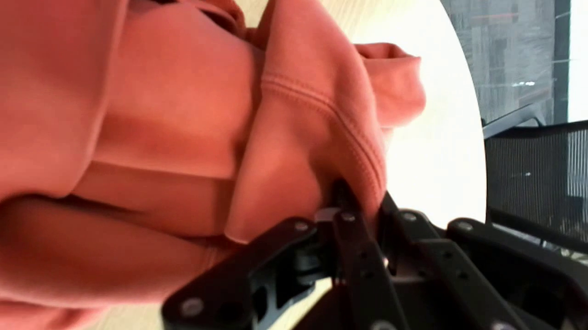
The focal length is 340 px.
Between the spot at pixel <424, 217> and the spot at pixel <193, 188>, how much farther out is the latter (millimeters)? Answer in JSON.
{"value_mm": 31}

Q: distance between the spot at pixel <278, 147> and the spot at pixel <424, 217> (millimeters)? Answer in JSON.
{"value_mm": 67}

Distance of the spot at pixel <473, 314> relative to the spot at pixel <304, 163> (millimeters)? Answer in JSON.
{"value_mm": 92}

Report the point-to-point distance between the spot at pixel <193, 188> and the spot at pixel <562, 141>. (in millimeters) Answer in JSON.
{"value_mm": 1106}

ok so the spot at pixel <562, 141> and the spot at pixel <473, 314>, which one is further away from the camera in this shot
Answer in JSON.
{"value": "spot at pixel <562, 141>"}

Which is nearer in depth, the spot at pixel <225, 298> or the spot at pixel <304, 163>? Answer in JSON.
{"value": "spot at pixel <225, 298>"}

